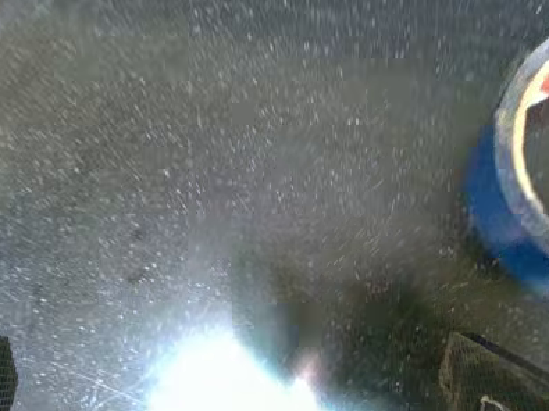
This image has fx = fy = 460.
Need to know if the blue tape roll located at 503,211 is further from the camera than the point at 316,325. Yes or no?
No.
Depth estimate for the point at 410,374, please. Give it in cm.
Approximately 17.0 centimetres.
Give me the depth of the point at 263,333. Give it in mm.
Approximately 185 millimetres.
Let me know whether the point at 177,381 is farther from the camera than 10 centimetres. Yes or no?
Yes.
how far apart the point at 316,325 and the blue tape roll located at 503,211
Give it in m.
Approximately 0.080 metres.
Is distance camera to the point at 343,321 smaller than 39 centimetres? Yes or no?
Yes.
